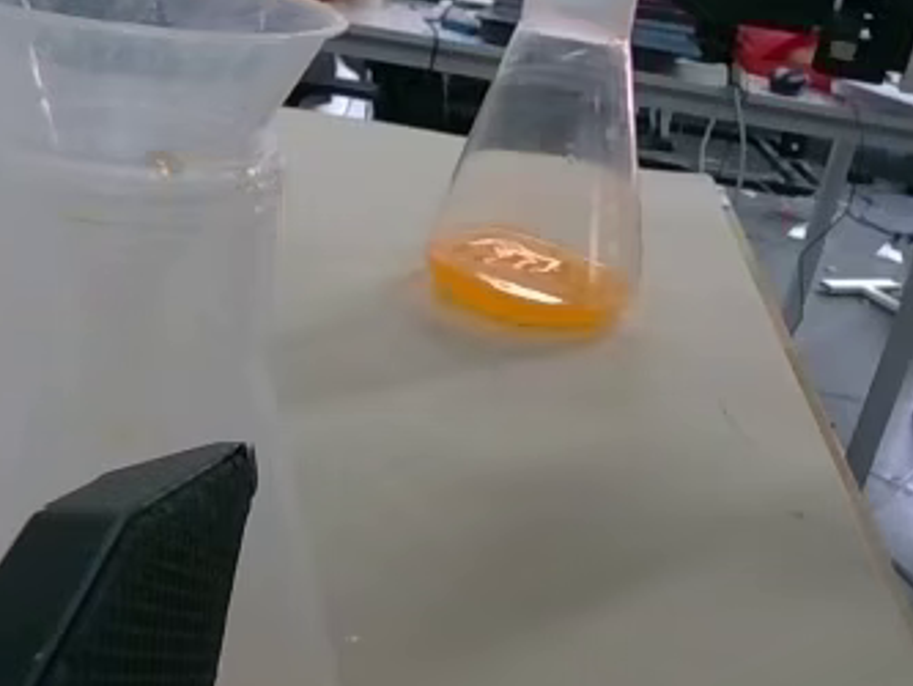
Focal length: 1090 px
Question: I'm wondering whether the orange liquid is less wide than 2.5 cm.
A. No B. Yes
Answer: A

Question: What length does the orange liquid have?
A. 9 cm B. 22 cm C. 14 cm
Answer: A

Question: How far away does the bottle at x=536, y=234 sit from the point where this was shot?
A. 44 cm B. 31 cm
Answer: A

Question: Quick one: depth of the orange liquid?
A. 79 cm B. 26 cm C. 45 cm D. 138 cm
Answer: C

